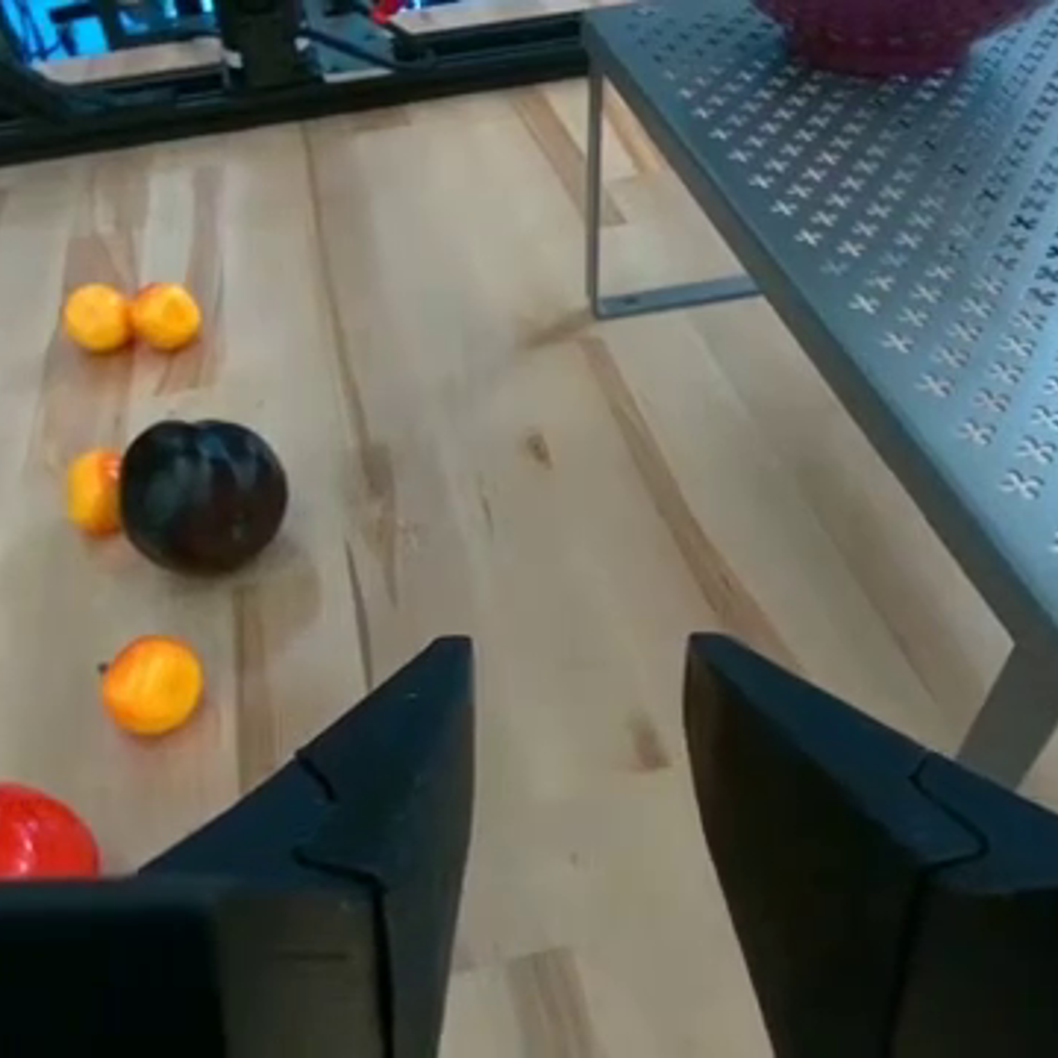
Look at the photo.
Operator: With y measured upward from the image's bottom edge, which of the small orange fruit near column 151, row 677 or the dark ball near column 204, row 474 comes first when sorting by y ascending?
Robot: the small orange fruit
Operator: In a NumPy image array indexed as img[row, col] with row 0 at the top, is the row index of the dark ball smaller than that of the small orange fruit near column 151, row 677?
Robot: yes
Operator: To put the dark ball dead centre, is aiming the camera a bit more to the left the correct fix?
Robot: yes
Operator: Which half of the picture would contain the dark ball, right or left, after a flip that keeps the left and right edges where they are?
Robot: left
